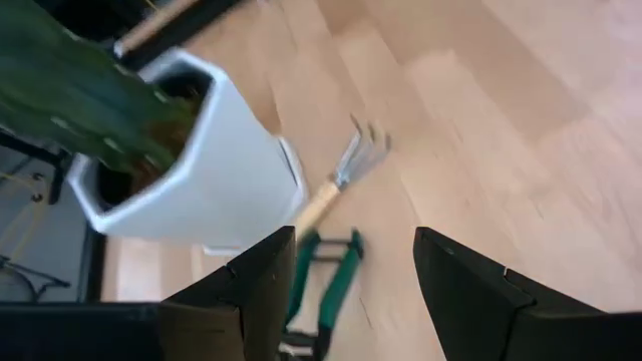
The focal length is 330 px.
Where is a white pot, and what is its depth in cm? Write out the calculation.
Position in the image: (228, 195)
Edges: (112, 235), (252, 113)
Size in the image = sqrt((252 - 112)**2 + (235 - 113)**2) = 186 px
Real size ~ 12.1 cm
Depth = focal length * real size / size in the image = 330 * 12.1 / 186 = 21.5 cm
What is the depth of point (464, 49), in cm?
29.8
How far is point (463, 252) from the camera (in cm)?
8.4
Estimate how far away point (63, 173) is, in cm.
238.7
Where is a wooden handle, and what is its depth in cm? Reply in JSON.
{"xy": [326, 195], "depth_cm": 29.3}
